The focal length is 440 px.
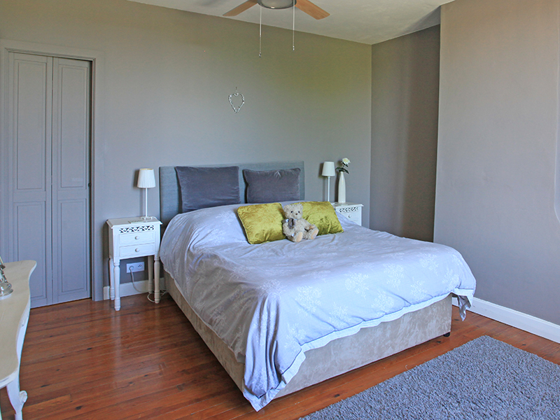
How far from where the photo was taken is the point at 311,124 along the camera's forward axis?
15.7 feet

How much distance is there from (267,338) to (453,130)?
8.18ft

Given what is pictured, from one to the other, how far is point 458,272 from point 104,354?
92.4 inches

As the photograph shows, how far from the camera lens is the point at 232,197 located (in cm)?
412

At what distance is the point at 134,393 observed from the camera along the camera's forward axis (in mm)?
2402

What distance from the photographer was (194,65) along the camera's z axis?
4090 mm

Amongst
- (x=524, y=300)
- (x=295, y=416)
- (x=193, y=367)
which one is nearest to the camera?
(x=295, y=416)

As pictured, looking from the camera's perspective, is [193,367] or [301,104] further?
[301,104]

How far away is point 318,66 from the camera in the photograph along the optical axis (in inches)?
187

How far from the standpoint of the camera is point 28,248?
3.68m

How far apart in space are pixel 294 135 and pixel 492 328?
104 inches

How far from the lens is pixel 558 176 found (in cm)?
292

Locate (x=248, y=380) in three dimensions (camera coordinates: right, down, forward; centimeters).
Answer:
(-14, 80, 209)

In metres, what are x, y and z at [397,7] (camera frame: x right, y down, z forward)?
(1.00, -1.72, 3.71)

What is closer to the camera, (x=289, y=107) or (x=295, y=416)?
(x=295, y=416)

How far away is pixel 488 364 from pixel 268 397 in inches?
56.2

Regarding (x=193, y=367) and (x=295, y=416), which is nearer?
(x=295, y=416)

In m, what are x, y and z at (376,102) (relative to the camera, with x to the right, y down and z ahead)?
(1.11, -1.23, 5.02)

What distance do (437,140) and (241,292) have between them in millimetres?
2490

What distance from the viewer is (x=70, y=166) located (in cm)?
377

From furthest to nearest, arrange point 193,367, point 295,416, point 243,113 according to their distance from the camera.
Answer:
point 243,113 > point 193,367 > point 295,416

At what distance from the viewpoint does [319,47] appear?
4740 millimetres

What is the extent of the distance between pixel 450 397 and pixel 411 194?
2.63 m
